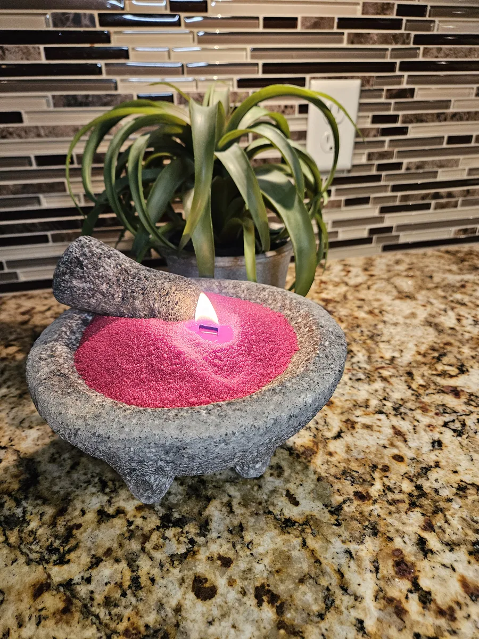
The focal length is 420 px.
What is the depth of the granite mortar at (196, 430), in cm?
29.8
